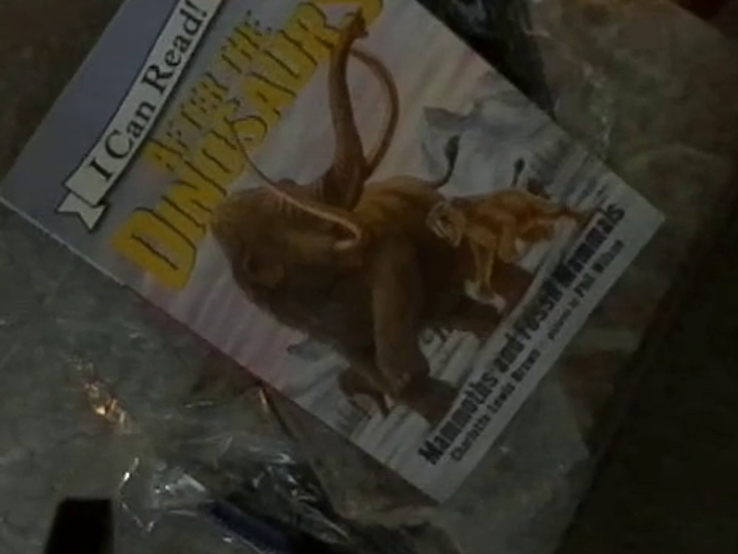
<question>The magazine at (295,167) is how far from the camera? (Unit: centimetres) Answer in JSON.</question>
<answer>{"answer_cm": 45.0}</answer>
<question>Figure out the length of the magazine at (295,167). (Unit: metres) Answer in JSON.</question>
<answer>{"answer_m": 0.226}</answer>
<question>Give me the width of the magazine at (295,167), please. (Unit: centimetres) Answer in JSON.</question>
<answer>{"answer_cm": 15.2}</answer>
